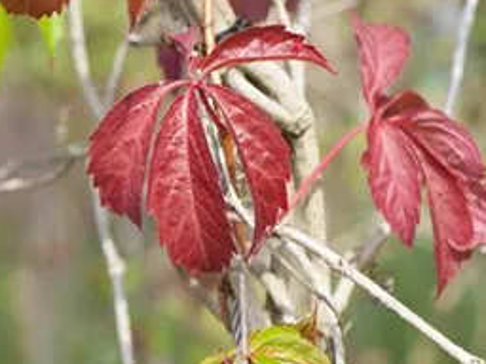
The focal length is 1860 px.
Going straight from the surface at (181, 156) to the dark red leaflet seen at (188, 192) covers 0.5 in.
Along the camera's viewing axis, the dark red leaflet seen at (188, 192) is 27.2 in out.
Measured in 3D, the distance from the surface at (169, 211) to the surface at (181, 228) is 0.3 in.
In this image, the depth of the surface at (454, 192) is roughly 30.1 in.
The surface at (181, 228) is at a depth of 27.2 in.
The image puts the surface at (169, 211) at a depth of 27.2 in.
Relative to the camera, the surface at (181, 156) sits at a depth of 27.2 in.
